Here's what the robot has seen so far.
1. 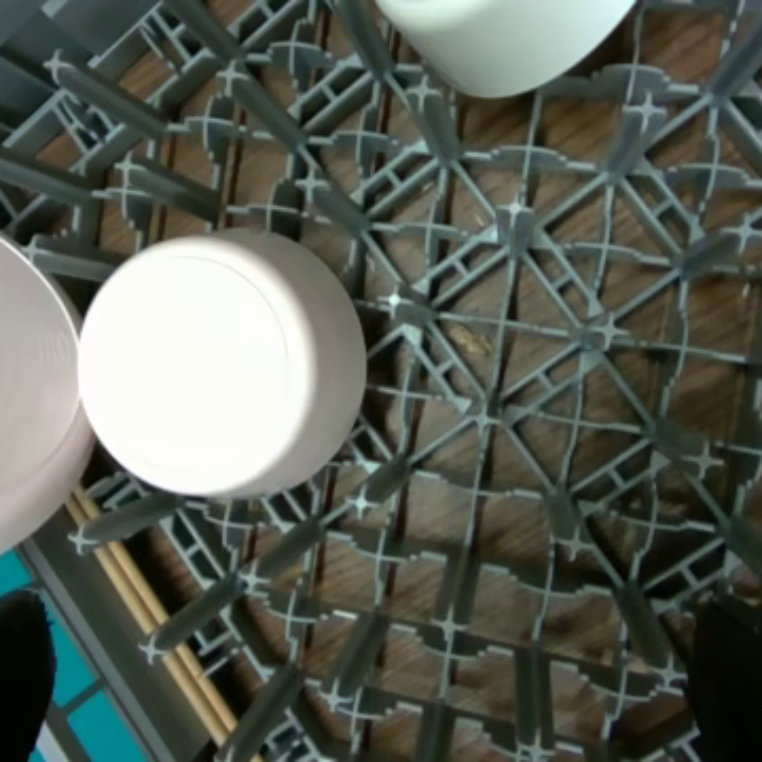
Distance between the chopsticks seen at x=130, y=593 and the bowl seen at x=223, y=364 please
0.157 m.

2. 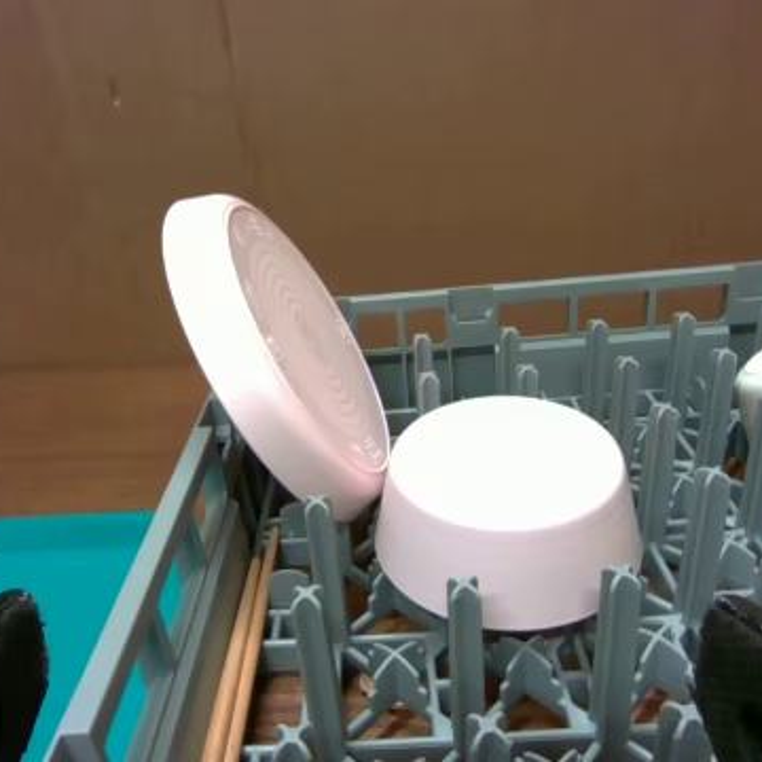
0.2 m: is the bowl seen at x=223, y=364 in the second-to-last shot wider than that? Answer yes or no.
No.

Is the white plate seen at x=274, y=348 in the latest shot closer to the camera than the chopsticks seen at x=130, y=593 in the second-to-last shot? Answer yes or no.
Yes.

